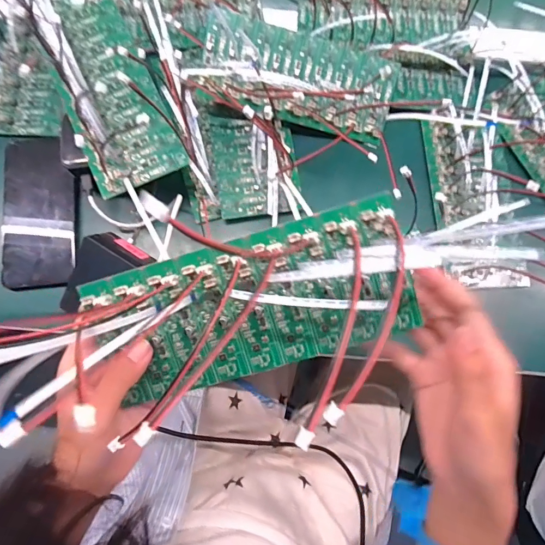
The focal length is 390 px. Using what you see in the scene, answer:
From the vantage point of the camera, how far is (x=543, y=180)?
1.320 ft

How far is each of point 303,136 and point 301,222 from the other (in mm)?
217

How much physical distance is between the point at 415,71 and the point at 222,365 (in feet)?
1.251

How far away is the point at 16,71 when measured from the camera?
1.370ft

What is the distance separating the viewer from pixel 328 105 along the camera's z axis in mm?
396

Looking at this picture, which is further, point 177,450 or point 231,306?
point 177,450

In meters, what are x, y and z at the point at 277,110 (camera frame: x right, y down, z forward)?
(0.005, -0.165, 0.394)

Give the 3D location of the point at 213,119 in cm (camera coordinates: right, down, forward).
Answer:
(-6.2, -16.3, 41.1)

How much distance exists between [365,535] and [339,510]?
0.147ft

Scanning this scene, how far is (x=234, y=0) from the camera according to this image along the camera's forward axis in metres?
0.445

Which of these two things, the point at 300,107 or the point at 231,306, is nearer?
the point at 231,306

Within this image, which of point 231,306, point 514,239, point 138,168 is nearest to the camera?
point 231,306

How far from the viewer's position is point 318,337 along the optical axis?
0.783 ft

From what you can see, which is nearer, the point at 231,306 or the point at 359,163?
the point at 231,306

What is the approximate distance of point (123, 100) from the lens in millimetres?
363

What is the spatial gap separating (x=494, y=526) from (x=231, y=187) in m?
0.340

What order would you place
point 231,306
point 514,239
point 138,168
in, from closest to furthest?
1. point 231,306
2. point 138,168
3. point 514,239

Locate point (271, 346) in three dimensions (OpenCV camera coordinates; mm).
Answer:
(-1, 46, 242)

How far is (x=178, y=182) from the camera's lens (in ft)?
1.326

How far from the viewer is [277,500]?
1.455 feet

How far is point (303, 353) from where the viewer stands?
241 mm

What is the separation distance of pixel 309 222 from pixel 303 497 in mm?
380

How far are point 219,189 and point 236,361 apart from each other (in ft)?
0.681
